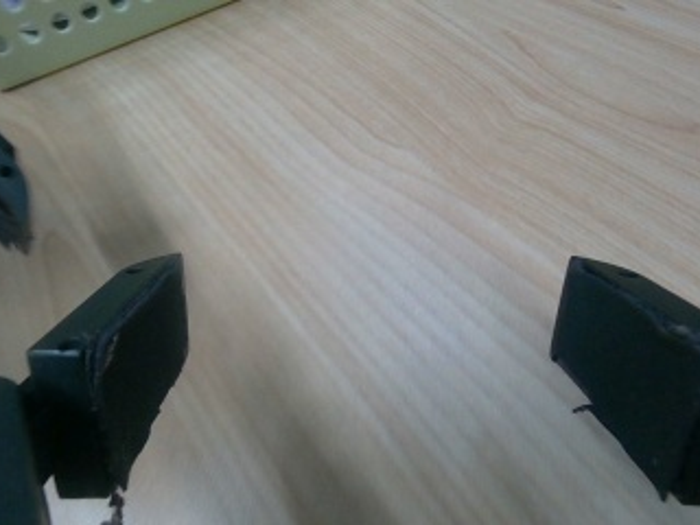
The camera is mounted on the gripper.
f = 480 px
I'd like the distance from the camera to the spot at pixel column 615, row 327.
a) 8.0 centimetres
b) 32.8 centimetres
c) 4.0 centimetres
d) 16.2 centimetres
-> a
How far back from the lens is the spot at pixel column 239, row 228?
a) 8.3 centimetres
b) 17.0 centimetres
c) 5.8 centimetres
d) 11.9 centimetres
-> b
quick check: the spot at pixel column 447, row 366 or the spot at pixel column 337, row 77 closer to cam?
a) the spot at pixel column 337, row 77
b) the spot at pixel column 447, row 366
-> b
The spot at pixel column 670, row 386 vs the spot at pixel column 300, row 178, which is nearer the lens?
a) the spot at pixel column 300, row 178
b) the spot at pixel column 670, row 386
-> b
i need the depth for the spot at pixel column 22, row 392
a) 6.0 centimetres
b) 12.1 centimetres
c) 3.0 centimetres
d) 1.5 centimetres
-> a
